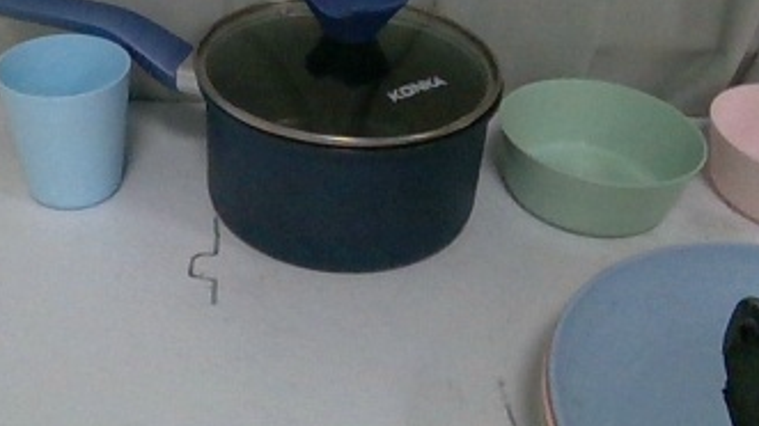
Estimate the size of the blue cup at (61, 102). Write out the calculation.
Physical size ≈ 10.2 cm
Edges: (61, 35), (61, 207)
Size in pixels = 207 − 35 = 172 px
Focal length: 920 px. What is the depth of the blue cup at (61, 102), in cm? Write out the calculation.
Depth = focal length × physical size / size in pixels = 920 × 10.2 / 172 = 54.6 cm
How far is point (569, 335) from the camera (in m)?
0.413
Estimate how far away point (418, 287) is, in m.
0.489
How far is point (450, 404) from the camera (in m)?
0.417
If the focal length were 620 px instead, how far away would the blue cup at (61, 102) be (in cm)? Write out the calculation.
Depth = focal length × physical size / size in pixels = 620 × 10.2 / 172 = 36.8 cm
